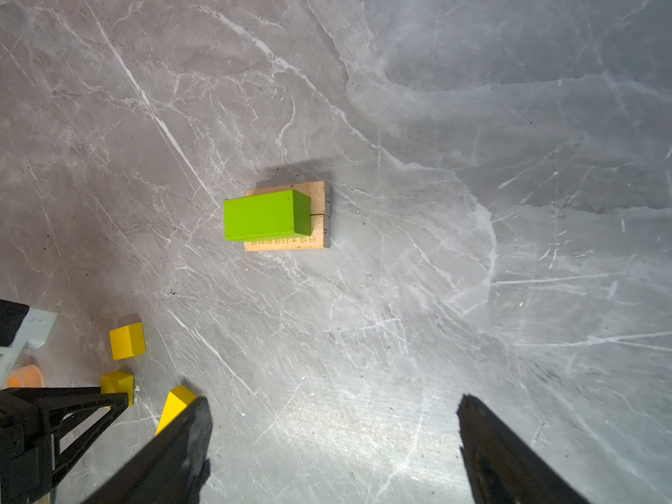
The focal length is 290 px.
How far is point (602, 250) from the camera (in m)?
0.176
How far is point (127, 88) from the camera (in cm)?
33.0
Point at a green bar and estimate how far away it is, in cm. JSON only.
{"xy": [269, 215], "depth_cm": 20.6}
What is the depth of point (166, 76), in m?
0.308
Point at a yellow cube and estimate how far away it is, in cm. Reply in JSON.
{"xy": [127, 336], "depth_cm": 29.4}
